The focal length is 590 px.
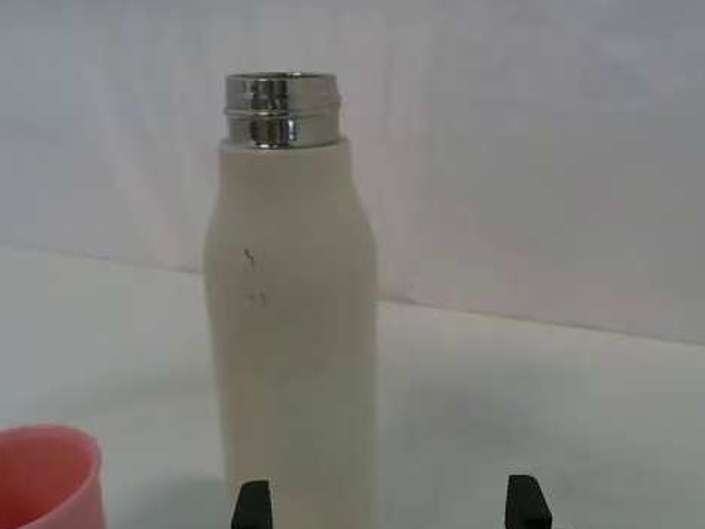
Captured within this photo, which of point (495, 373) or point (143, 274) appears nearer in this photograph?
point (495, 373)

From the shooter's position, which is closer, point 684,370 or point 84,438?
point 84,438

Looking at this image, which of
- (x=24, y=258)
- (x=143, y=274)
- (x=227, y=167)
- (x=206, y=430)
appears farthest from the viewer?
(x=24, y=258)

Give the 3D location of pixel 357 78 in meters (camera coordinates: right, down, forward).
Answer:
(0.005, -0.158, 0.515)

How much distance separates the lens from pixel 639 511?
31.5cm

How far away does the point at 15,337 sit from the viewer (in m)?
0.53

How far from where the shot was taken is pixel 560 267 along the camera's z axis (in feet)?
1.66

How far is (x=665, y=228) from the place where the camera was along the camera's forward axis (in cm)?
46.5

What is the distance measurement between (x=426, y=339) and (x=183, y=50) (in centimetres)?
34.8

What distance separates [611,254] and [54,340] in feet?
1.60

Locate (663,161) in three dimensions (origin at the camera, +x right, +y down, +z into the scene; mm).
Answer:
(238, -79, 449)

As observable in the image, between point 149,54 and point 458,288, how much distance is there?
36.7 cm

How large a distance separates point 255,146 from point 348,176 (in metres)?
0.04

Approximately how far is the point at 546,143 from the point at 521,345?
0.17 metres

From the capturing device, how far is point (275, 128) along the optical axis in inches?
7.81

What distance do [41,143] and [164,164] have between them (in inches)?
6.32

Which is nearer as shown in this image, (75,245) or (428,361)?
(428,361)

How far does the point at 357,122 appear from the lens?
0.53 meters

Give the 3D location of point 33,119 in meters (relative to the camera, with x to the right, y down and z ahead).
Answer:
(-0.345, -0.157, 0.657)

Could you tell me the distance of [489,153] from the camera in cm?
49.5

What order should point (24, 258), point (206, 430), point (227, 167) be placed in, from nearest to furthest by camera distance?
point (227, 167) < point (206, 430) < point (24, 258)

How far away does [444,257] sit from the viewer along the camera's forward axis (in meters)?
0.54

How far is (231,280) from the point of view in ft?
0.69
